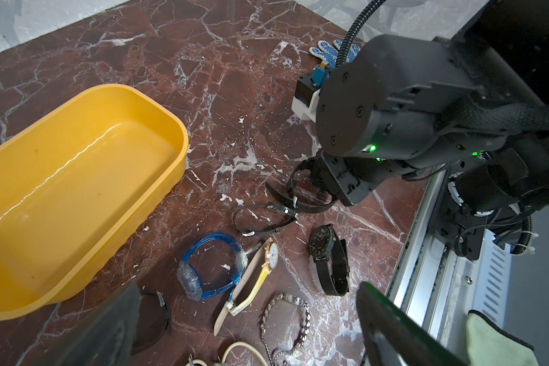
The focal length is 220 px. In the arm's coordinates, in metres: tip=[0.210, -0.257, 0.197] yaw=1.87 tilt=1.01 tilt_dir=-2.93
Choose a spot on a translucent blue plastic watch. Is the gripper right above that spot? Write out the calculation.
Translucent blue plastic watch: at (208, 267)
Where the gripper would land: (230, 303)
Gap right in the image ~ -0.027 m
Gap up in the image ~ 0.037 m
Image right, in the arm's axes = (cos(yaw), sin(yaw)) = (cos(1.87), sin(1.87)) = (-0.295, 0.956)
Image up, in the arm's axes = (-sin(yaw), cos(yaw)) = (-0.956, -0.295)
Move = gap right * image right + gap up * image up = -0.027 * (-0.295, 0.956) + 0.037 * (-0.956, -0.295) = (-0.027, -0.037) m
New position = tip + move = (0.210, -0.257) + (-0.027, -0.037) = (0.183, -0.294) m
Distance to move = sqrt((-0.027)**2 + (-0.037)**2) = 0.046 m
Lined up (within 0.02 m)? 0.046 >= 0.02, so no
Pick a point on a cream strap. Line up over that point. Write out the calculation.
Cream strap: at (259, 270)
Where the gripper would land: (230, 303)
Gap right in the image ~ 0.037 m
Gap up in the image ~ 0.034 m
Image right, in the arm's axes = (cos(yaw), sin(yaw)) = (cos(1.87), sin(1.87)) = (-0.295, 0.956)
Image up, in the arm's axes = (-sin(yaw), cos(yaw)) = (-0.956, -0.295)
Move = gap right * image right + gap up * image up = 0.037 * (-0.295, 0.956) + 0.034 * (-0.956, -0.295) = (-0.043, 0.025) m
New position = tip + move = (0.210, -0.257) + (-0.043, 0.025) = (0.167, -0.232) m
Distance to move = sqrt((-0.043)**2 + 0.025**2) = 0.050 m
Lined up to begin with (within 0.02 m)? 0.050 >= 0.02, so no
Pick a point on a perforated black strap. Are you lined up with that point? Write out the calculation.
Perforated black strap: at (306, 207)
Where the gripper would land: (230, 303)
Gap right in the image ~ 0.108 m
Gap up in the image ~ 0.114 m
Image right, in the arm's axes = (cos(yaw), sin(yaw)) = (cos(1.87), sin(1.87)) = (-0.295, 0.956)
Image up, in the arm's axes = (-sin(yaw), cos(yaw)) = (-0.956, -0.295)
Move = gap right * image right + gap up * image up = 0.108 * (-0.295, 0.956) + 0.114 * (-0.956, -0.295) = (-0.141, 0.070) m
New position = tip + move = (0.210, -0.257) + (-0.141, 0.070) = (0.069, -0.187) m
Distance to move = sqrt((-0.141)**2 + 0.070**2) = 0.157 m
Lined up (within 0.02 m)? 0.157 >= 0.02, so no
